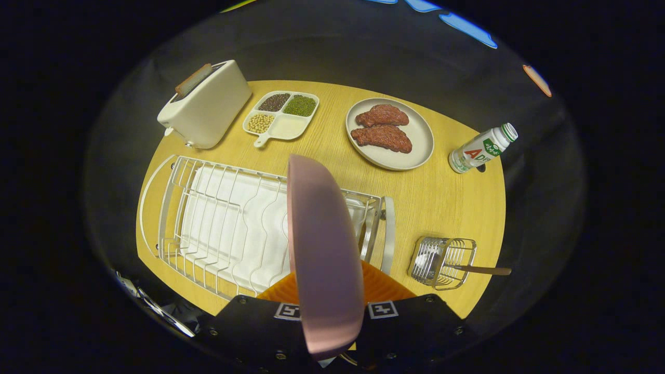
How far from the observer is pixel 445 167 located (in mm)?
342

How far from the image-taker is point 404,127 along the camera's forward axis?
1.146ft

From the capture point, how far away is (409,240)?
0.952 ft

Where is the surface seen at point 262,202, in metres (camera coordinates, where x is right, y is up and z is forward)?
(-0.141, -0.018, 0.295)

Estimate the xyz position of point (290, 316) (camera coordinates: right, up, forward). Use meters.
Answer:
(-0.023, -0.066, 0.058)

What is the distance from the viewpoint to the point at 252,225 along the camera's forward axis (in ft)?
0.927

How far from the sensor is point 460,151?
300mm

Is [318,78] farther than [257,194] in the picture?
Yes

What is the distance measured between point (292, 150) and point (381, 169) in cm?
18.6

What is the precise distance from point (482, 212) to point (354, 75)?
543 millimetres

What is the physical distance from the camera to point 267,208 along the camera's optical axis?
11.53 inches

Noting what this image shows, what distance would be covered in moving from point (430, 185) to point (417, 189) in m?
0.038

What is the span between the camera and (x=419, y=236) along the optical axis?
0.961 feet

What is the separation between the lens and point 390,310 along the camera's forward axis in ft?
0.199

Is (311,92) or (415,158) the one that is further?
(311,92)

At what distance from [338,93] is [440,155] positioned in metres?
0.326

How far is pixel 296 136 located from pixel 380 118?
186 millimetres

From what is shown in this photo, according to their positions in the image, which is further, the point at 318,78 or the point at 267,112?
the point at 318,78

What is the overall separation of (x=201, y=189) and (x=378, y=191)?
1.262 ft

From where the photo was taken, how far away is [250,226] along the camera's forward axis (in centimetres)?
28.2

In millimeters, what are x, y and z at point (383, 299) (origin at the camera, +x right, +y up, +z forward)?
(26, -69, 76)
